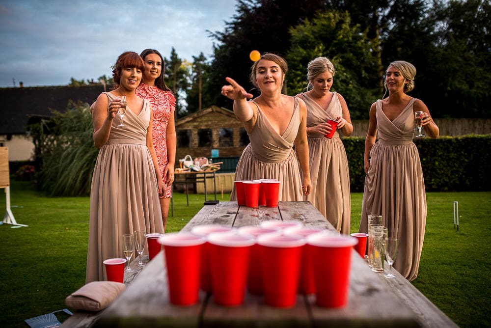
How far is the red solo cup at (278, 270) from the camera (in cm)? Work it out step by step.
Edge pixels: (282, 233), (270, 306)
True span ≈ 23.6 cm
Apparent span = √((282 - 270)² + (306 - 233)²) = 74 px
Focal length ≈ 380 px
Depth = focal length × true span / apparent span = 380 × 23.6 / 74 = 121.2 cm
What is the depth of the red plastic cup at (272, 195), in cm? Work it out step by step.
Edge pixels: (271, 180), (271, 207)
True span ≈ 20.8 cm
Apparent span = 207 - 180 = 27 px
Depth = focal length × true span / apparent span = 380 × 20.8 / 27 = 292.7 cm
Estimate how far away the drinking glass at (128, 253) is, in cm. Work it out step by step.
Edge pixels: (127, 234), (129, 272)
True span ≈ 31.0 cm
Apparent span = √((129 - 127)² + (272 - 234)²) = 38 px
Depth = focal length × true span / apparent span = 380 × 31.0 / 38 = 310.0 cm
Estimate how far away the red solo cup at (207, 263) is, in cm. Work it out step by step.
Edge pixels: (223, 226), (201, 289)
True span ≈ 23.9 cm
Apparent span = √((223 - 201)² + (289 - 226)²) = 67 px
Depth = focal length × true span / apparent span = 380 × 23.9 / 67 = 135.6 cm
